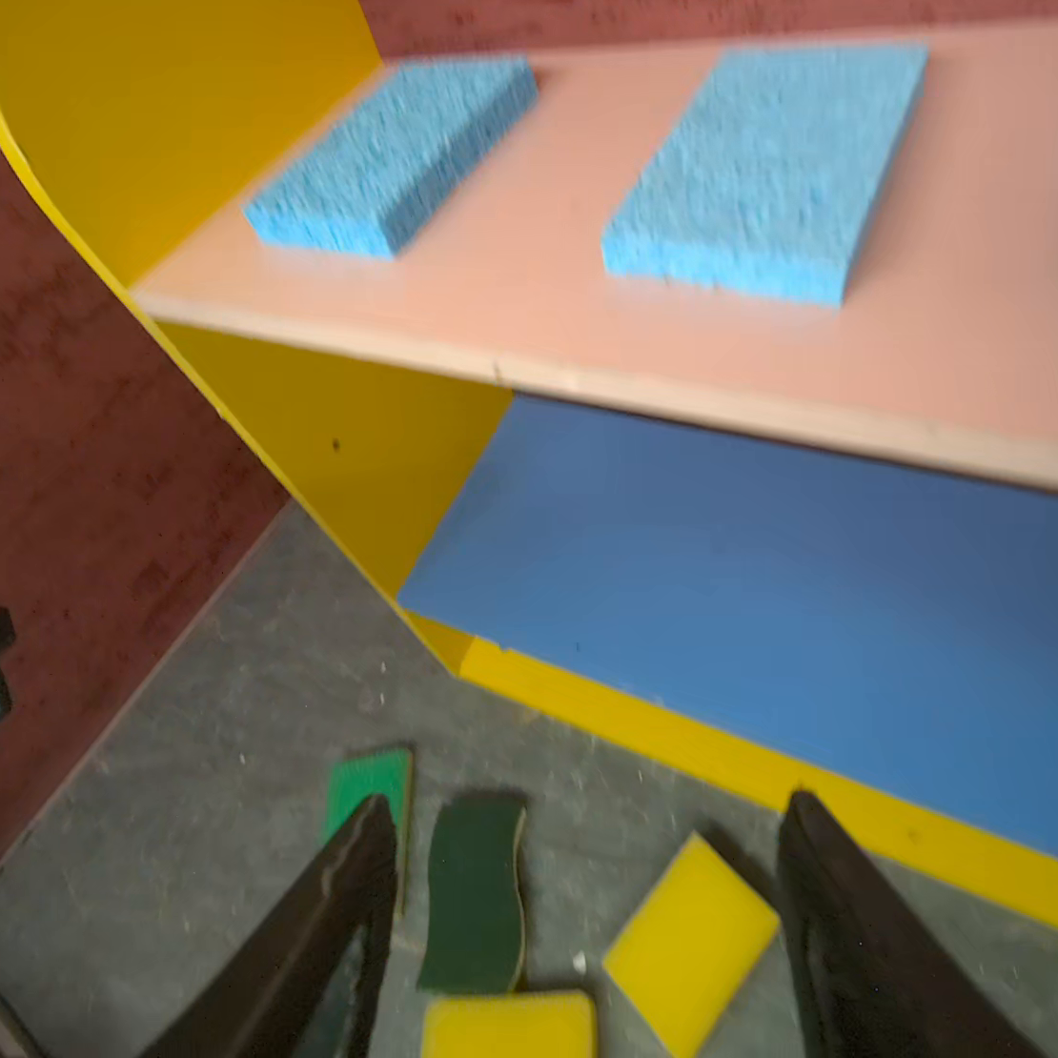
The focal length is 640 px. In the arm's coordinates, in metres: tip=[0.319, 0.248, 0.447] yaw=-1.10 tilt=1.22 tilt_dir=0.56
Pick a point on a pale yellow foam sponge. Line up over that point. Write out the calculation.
Pale yellow foam sponge: at (699, 932)
Spot straight below the gripper: (723, 1024)
Offset right in the picture ≈ -0.017 m
Offset up in the picture ≈ 0.051 m
Picture right, in the arm's axes = (cos(yaw), sin(yaw)) = (cos(-1.10), sin(-1.10)) = (0.454, -0.891)
Picture up, in the arm's axes = (-sin(yaw), cos(yaw)) = (0.891, 0.454)
Move = offset right × picture right + offset up × picture up = -0.017 × (0.454, -0.891) + 0.051 × (0.891, 0.454) = (0.038, 0.038) m
New position = tip + move = (0.319, 0.248) + (0.038, 0.038) = (0.357, 0.286) m
Length of the move = √(0.038² + 0.038²) = 0.054 m
Lined up already (within 0.02 m)? 0.054 ≥ 0.02, so no
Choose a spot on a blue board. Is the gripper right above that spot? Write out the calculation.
Blue board: at (960, 639)
Spot straight below the gripper: (723, 1024)
Offset right in the picture ≈ 0.159 m
Offset up in the picture ≈ 0.161 m
Picture right, in the arm's axes = (cos(yaw), sin(yaw)) = (cos(-1.10), sin(-1.10)) = (0.454, -0.891)
Picture up, in the arm's axes = (-sin(yaw), cos(yaw)) = (0.891, 0.454)
Move = offset right × picture right + offset up × picture up = 0.159 × (0.454, -0.891) + 0.161 × (0.891, 0.454) = (0.216, -0.069) m
New position = tip + move = (0.319, 0.248) + (0.216, -0.069) = (0.535, 0.179) m
Length of the move = √(0.216² + (-0.069)²) = 0.227 m
Lined up (within 0.02 m)? 0.227 ≥ 0.02, so no
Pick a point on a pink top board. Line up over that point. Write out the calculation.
Pink top board: at (966, 369)
Spot straight below the gripper: (723, 1024)
Offset right in the picture ≈ 0.092 m
Offset up in the picture ≈ 0.098 m
Picture right, in the arm's axes = (cos(yaw), sin(yaw)) = (cos(-1.10), sin(-1.10)) = (0.454, -0.891)
Picture up, in the arm's axes = (-sin(yaw), cos(yaw)) = (0.891, 0.454)
Move = offset right × picture right + offset up × picture up = 0.092 × (0.454, -0.891) + 0.098 × (0.891, 0.454) = (0.129, -0.037) m
New position = tip + move = (0.319, 0.248) + (0.129, -0.037) = (0.448, 0.211) m
Length of the move = √(0.129² + (-0.037)²) = 0.134 m
Lined up already (within 0.02 m)? 0.134 ≥ 0.02, so no
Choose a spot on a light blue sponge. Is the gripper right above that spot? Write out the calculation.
Light blue sponge: at (750, 202)
Spot straight below the gripper: (723, 1024)
Offset right in the picture ≈ 0.052 m
Offset up in the picture ≈ 0.159 m
Picture right, in the arm's axes = (cos(yaw), sin(yaw)) = (cos(-1.10), sin(-1.10)) = (0.454, -0.891)
Picture up, in the arm's axes = (-sin(yaw), cos(yaw)) = (0.891, 0.454)
Move = offset right × picture right + offset up × picture up = 0.052 × (0.454, -0.891) + 0.159 × (0.891, 0.454) = (0.165, 0.026) m
New position = tip + move = (0.319, 0.248) + (0.165, 0.026) = (0.484, 0.274) m
Length of the move = √(0.165² + 0.026²) = 0.167 m
Lined up (within 0.02 m)? 0.167 ≥ 0.02, so no
